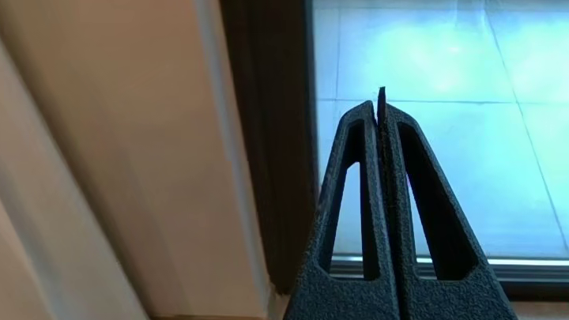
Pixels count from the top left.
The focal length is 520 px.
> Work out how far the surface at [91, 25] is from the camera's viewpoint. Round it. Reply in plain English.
The estimated depth of the surface at [91, 25] from the camera is 56 centimeters.
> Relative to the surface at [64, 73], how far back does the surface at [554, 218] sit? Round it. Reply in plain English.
Taking the surface at [64, 73] as the reference, the surface at [554, 218] is farther away by 36 centimeters.
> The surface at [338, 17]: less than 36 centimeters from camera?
no
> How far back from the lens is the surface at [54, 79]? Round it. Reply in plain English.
The depth at the surface at [54, 79] is 62 centimeters.
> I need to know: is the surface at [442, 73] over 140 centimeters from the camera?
no
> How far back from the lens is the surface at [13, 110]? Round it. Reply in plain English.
From where the picture was taken, the surface at [13, 110] is about 53 centimeters away.
